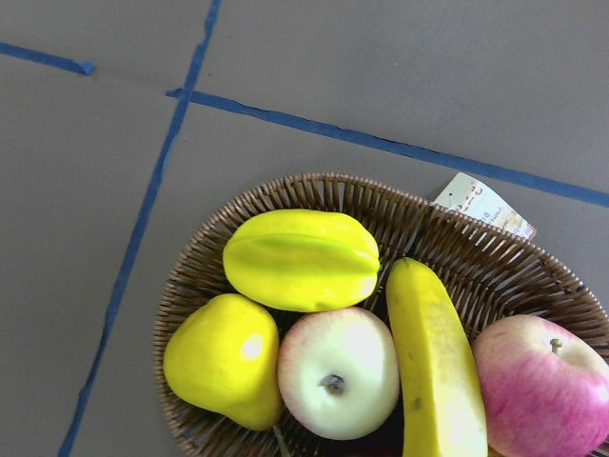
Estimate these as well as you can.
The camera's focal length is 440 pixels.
(1) How wide is the red apple seen at [337, 361], for grasping purposes? Roughly is fine.
Solution: roughly 7 centimetres
(2) depth from camera for the red apple seen at [337, 361]
Roughly is fine.
Solution: Around 25 centimetres.
(3) From this vantage point, how far off is the banana? Roughly is fine.
Solution: It's 23 centimetres away.
(4) Measure the red apple seen at [337, 361] to the banana seen at [444, 419], straight line. Roughly is fine.
Solution: Straight line: 6 centimetres.
